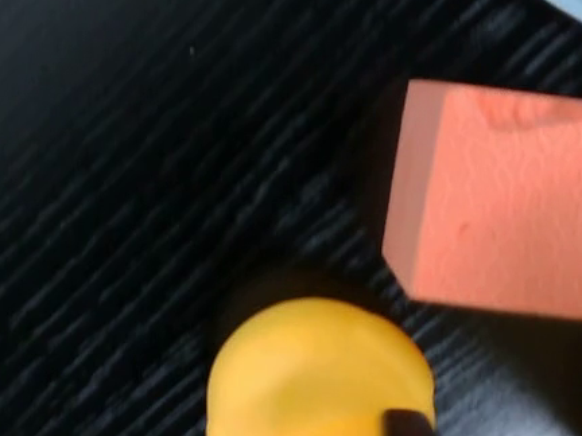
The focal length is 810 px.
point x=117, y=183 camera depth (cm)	16.5
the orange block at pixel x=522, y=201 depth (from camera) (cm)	12.8
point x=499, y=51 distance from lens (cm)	16.7
